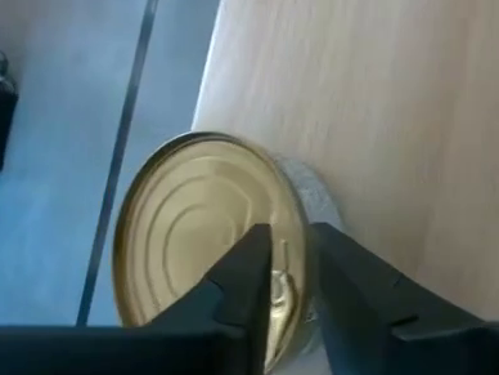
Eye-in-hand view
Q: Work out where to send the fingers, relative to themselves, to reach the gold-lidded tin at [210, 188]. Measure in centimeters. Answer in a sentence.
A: For the jaws to reach the gold-lidded tin, they need to travel 2.5 centimeters to the left, 0.4 centimeters up and 2.7 centimeters forward.
